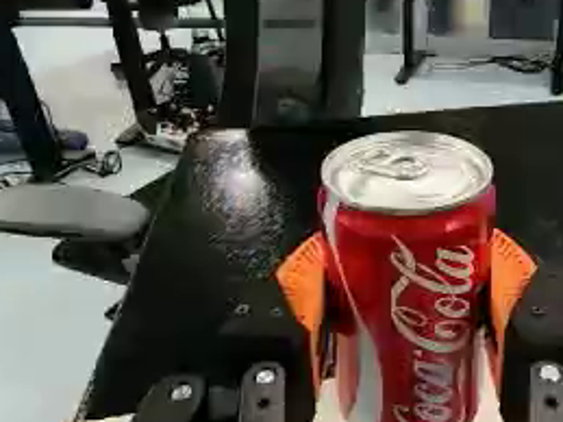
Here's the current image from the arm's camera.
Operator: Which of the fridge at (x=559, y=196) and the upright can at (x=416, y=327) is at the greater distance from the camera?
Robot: The fridge.
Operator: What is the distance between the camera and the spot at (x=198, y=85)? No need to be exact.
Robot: 2.42 metres.
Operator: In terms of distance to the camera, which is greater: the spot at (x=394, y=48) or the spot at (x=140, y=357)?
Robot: The spot at (x=394, y=48).
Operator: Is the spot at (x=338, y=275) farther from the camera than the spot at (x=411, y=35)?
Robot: No.
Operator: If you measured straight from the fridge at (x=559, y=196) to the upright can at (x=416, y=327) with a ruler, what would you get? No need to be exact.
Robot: 0.30 metres.
